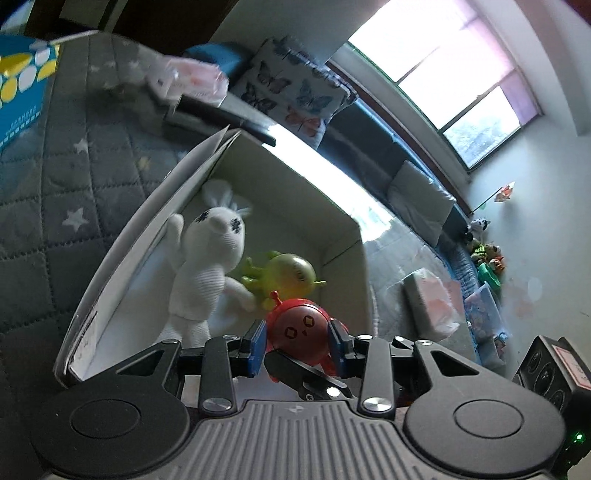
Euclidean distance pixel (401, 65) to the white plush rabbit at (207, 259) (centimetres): 280.8
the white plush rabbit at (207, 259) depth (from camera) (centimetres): 19.3
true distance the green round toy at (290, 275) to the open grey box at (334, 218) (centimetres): 12.5
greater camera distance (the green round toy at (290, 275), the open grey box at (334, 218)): open grey box
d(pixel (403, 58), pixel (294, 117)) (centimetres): 162.9
